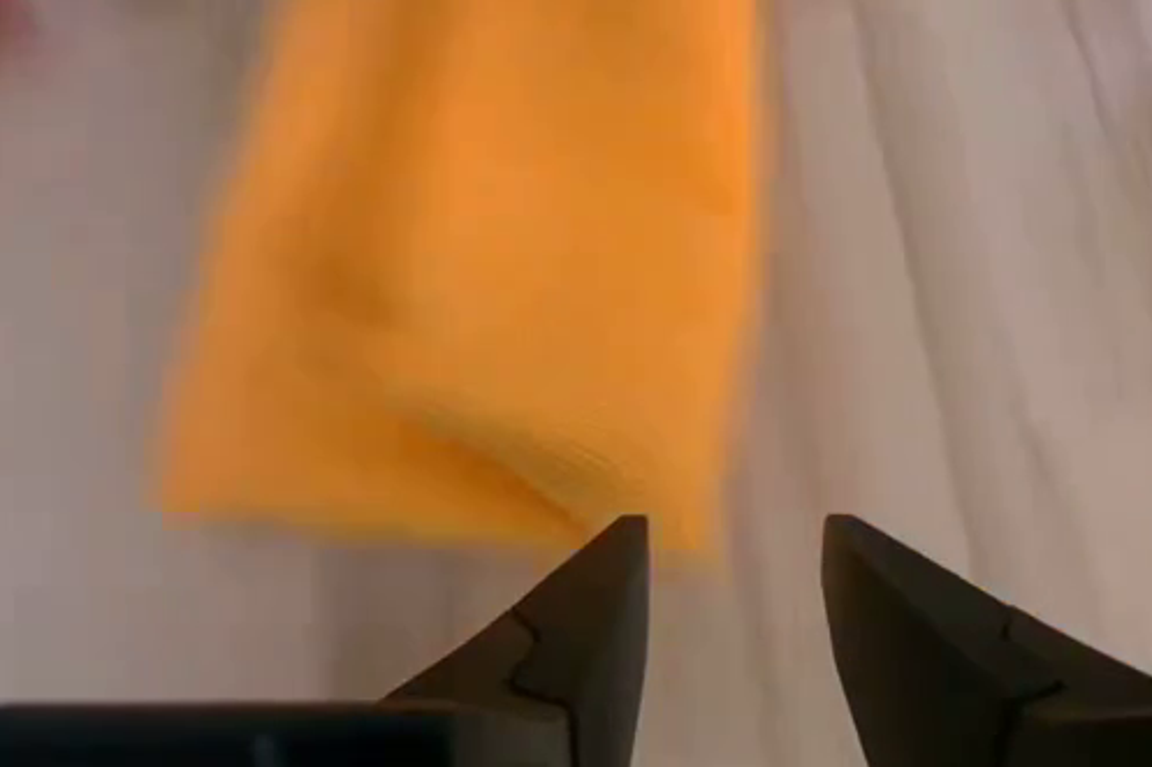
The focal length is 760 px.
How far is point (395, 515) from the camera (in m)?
0.16
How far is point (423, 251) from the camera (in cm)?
17.1
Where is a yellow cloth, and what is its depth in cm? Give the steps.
Pixel: (457, 376)
Endpoints: (208, 262), (755, 271)
Span in pixels = sqrt((755 - 208)**2 + (271 - 262)**2) = 547 px
Real span ~ 12.4 cm
Distance = focal length * real span / span in pixels = 760 * 12.4 / 547 = 17.2 cm
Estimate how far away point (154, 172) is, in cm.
16.6
